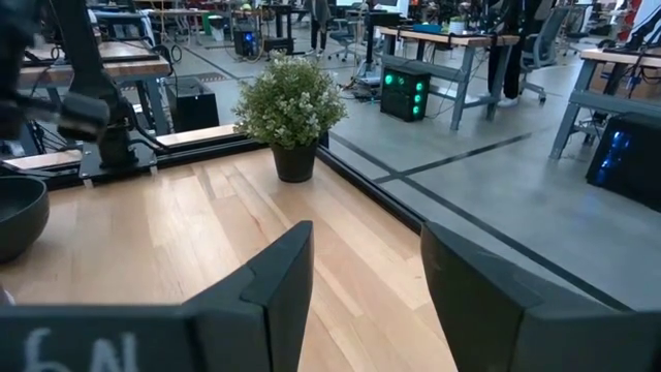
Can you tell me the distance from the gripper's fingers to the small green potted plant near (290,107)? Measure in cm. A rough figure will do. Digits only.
44
